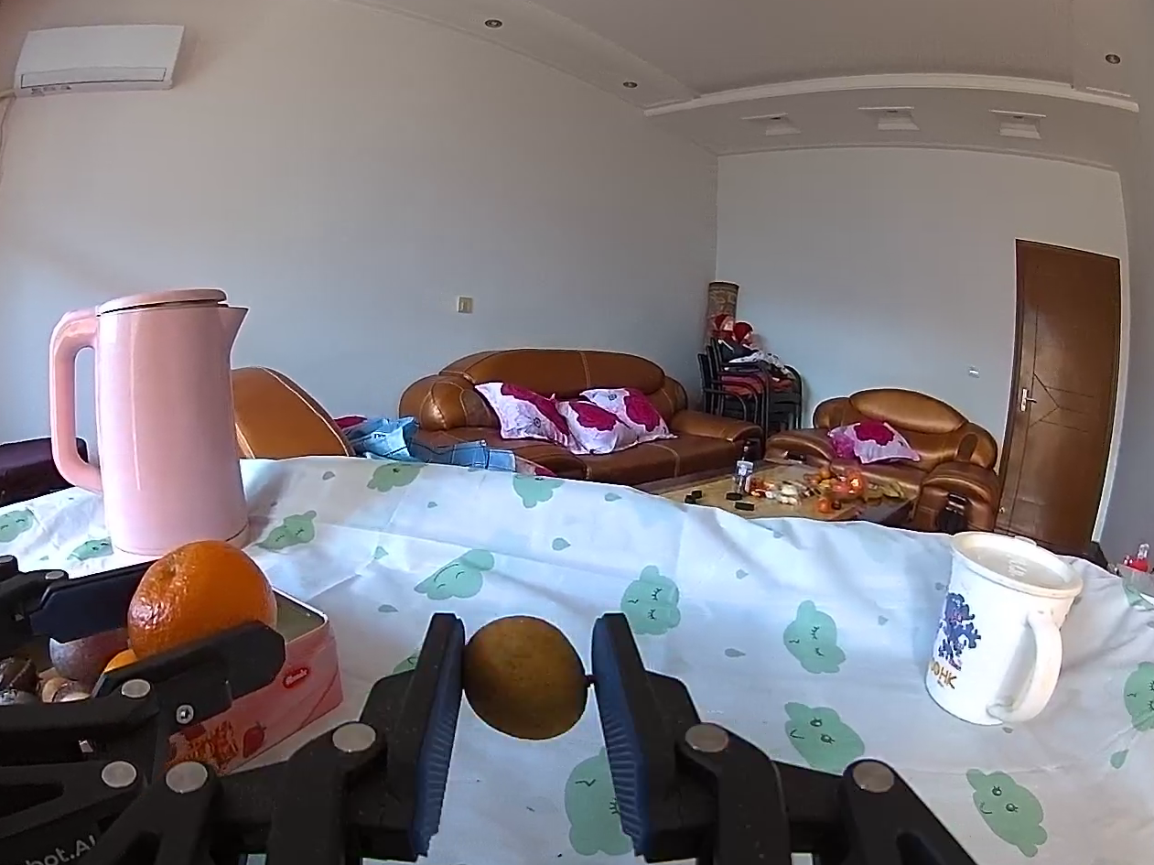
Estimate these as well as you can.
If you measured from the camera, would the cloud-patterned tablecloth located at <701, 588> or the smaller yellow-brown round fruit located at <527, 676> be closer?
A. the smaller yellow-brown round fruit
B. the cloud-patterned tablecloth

A. the smaller yellow-brown round fruit

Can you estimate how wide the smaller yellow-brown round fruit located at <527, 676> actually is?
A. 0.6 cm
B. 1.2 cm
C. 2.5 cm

C. 2.5 cm

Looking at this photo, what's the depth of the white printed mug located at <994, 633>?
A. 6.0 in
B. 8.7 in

B. 8.7 in

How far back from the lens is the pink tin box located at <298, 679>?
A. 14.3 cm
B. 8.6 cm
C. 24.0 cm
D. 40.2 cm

C. 24.0 cm

